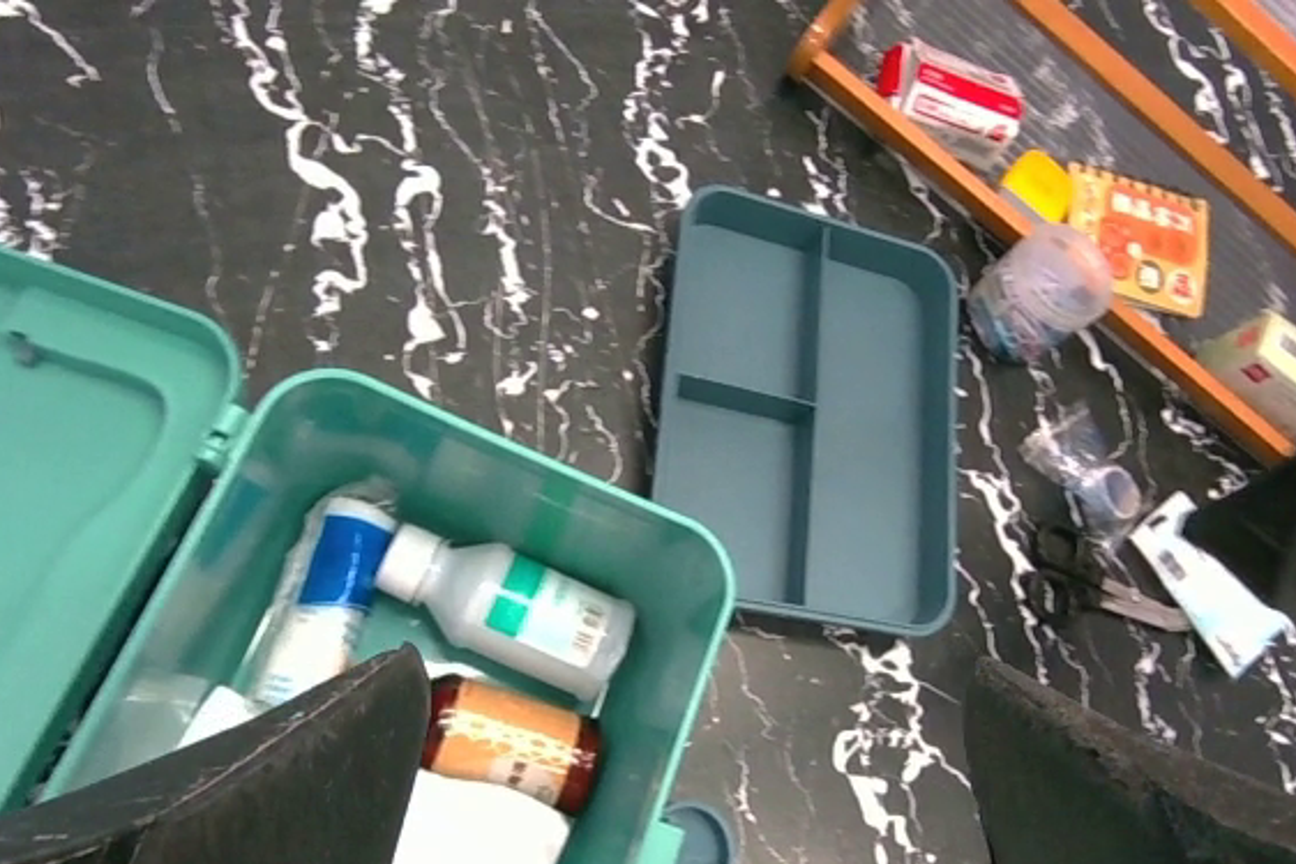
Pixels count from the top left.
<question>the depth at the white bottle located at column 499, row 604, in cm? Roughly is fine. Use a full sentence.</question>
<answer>Seen from the camera, the white bottle located at column 499, row 604 lies at a depth of 35 cm.</answer>
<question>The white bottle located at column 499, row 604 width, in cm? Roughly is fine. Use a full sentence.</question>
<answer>A gripper closing on the white bottle located at column 499, row 604 needs an opening of about 4 cm.</answer>
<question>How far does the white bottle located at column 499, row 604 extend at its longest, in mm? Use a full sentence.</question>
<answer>The longest side of the white bottle located at column 499, row 604 is approximately 100 mm.</answer>
